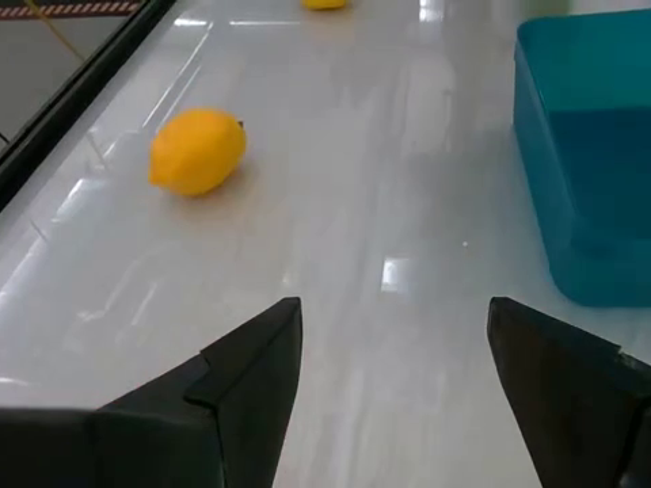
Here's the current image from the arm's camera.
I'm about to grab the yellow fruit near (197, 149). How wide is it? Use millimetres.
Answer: 56mm
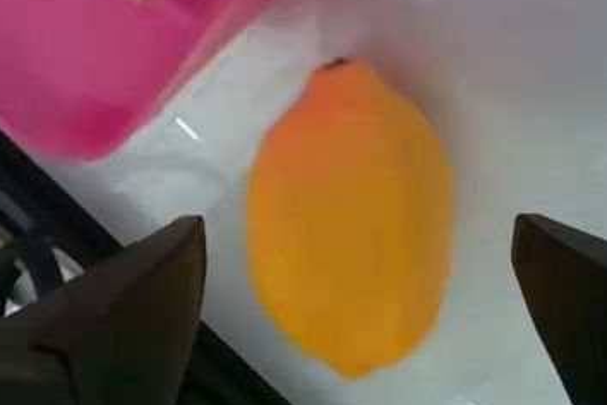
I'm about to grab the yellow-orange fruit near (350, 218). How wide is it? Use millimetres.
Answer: 47mm
